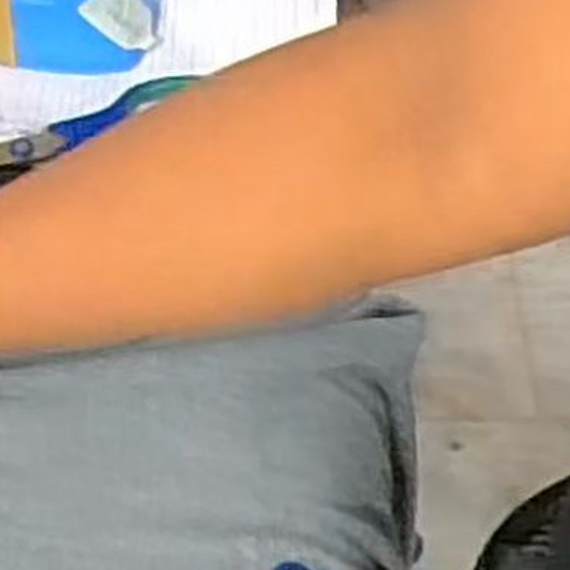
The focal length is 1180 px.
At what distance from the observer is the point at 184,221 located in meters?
0.36

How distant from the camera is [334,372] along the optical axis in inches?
18.27

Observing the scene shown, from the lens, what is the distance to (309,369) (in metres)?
0.46

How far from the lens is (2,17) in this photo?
54.0 centimetres

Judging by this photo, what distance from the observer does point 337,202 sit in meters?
0.35

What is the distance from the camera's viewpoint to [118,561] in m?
0.41

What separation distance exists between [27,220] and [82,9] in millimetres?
197

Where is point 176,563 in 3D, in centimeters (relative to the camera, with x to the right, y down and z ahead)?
(-3.8, 9.6, 41.5)

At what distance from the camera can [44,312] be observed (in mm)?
380

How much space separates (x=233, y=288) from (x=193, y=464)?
0.09 meters

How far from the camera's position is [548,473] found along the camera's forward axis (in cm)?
143.1

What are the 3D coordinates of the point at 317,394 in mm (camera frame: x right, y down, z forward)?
(12, 41, 456)

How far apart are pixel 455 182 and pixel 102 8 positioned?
0.26 metres

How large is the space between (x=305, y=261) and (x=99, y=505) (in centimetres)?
12.3

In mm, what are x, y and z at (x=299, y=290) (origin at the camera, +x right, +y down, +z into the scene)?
(4, 1, 372)

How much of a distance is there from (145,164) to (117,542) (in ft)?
0.46

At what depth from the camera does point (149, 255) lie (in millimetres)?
364

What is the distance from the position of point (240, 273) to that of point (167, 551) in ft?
0.37
